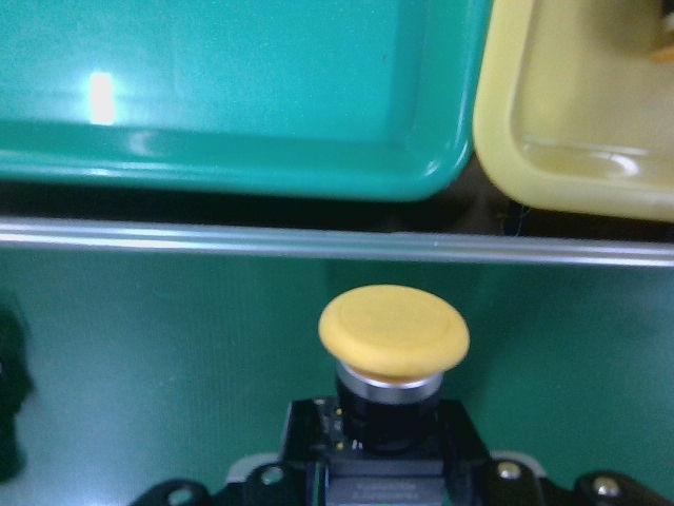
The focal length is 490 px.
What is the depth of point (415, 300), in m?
0.148
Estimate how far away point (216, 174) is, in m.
0.216
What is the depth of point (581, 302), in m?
0.187
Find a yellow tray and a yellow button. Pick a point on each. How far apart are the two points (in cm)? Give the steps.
Yellow tray: pixel (574, 121), depth ~ 22.5 cm
Yellow button: pixel (392, 331), depth ~ 13.4 cm
Difference in the image plane ~ 12.4 cm
Depth difference = 22.5 - 13.4 = 9.1 cm
Total distance = sqrt(difference in the image plane**2 + depth difference**2) = sqrt(12.4**2 + 9.1**2) = 15.4 cm
